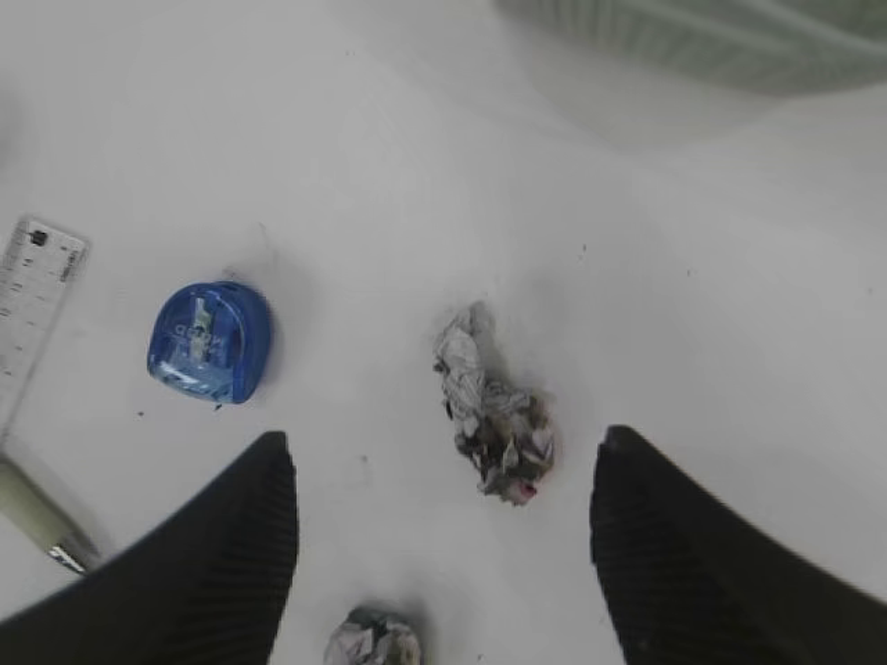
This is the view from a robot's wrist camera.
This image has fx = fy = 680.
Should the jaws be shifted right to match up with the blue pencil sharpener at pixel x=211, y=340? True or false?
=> false
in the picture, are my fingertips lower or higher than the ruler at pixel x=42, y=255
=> lower
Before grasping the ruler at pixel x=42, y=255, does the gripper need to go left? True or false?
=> true
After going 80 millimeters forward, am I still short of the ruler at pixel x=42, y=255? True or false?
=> true
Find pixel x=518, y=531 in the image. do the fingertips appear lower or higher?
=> higher
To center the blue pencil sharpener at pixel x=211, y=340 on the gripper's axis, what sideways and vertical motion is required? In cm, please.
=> left by 7.5 centimeters; down by 3.2 centimeters
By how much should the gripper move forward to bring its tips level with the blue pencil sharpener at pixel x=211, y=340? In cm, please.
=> 10.6 centimeters
